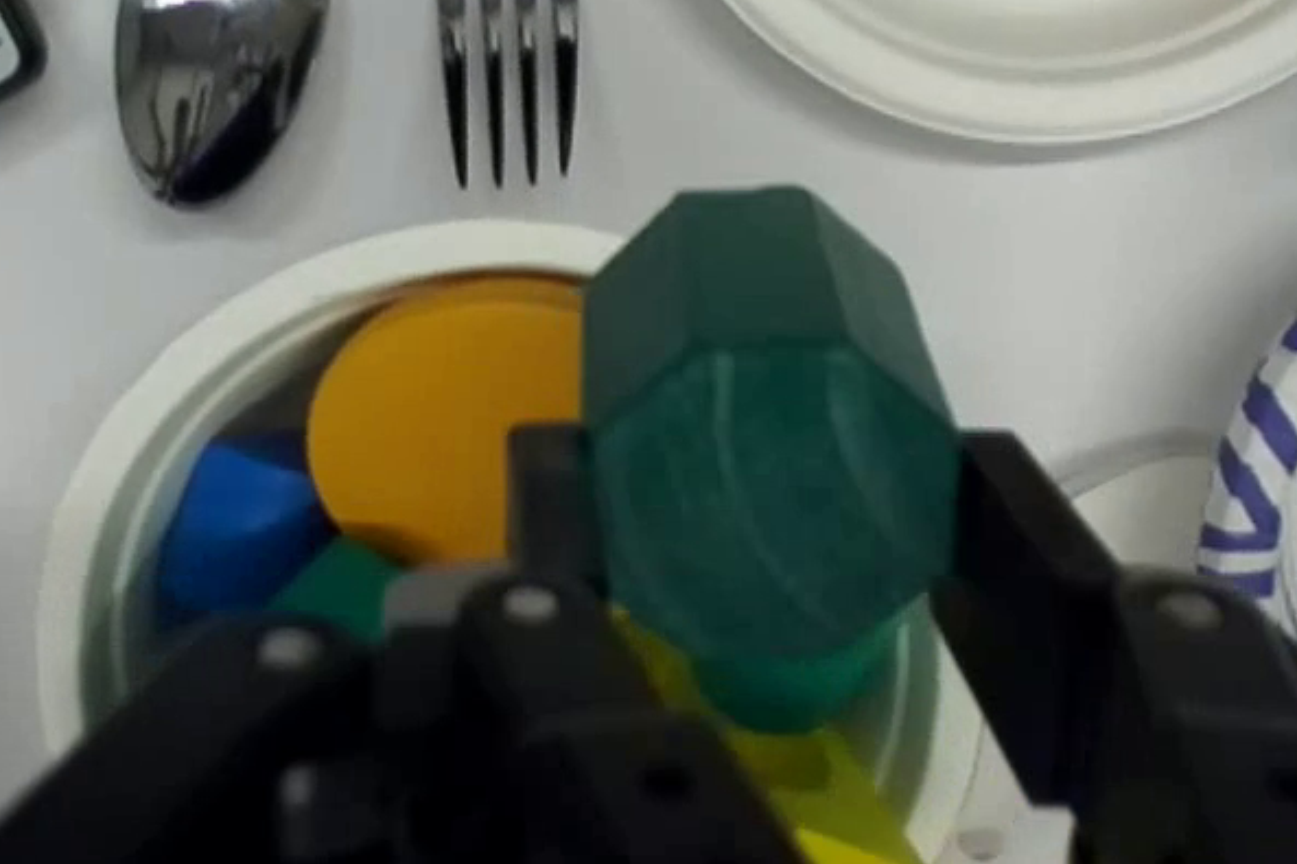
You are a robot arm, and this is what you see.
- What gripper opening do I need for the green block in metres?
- 0.035 meters
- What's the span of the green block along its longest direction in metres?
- 0.052 meters
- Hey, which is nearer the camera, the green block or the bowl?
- the green block
